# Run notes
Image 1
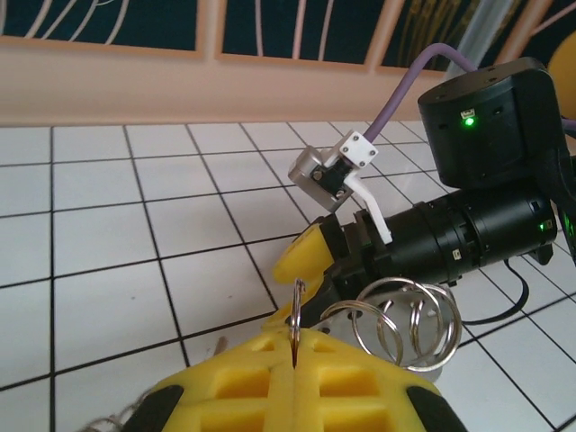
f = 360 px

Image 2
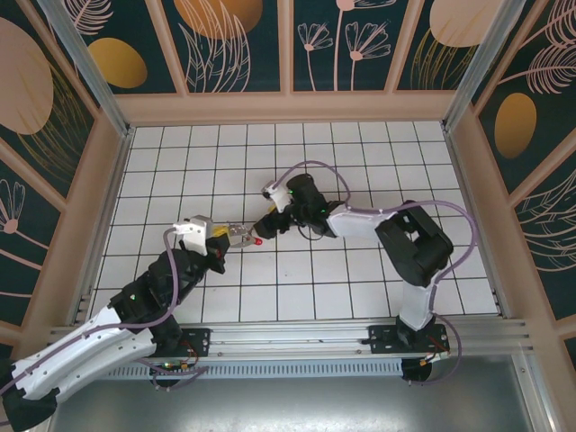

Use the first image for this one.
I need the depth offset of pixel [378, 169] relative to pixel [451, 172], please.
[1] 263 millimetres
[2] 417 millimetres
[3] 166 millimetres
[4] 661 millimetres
2
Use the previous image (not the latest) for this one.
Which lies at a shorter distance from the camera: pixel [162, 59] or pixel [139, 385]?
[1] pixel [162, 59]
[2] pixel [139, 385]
2
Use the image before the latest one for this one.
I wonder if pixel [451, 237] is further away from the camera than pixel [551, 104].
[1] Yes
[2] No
1
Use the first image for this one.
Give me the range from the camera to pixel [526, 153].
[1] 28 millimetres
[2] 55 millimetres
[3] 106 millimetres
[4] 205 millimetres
4
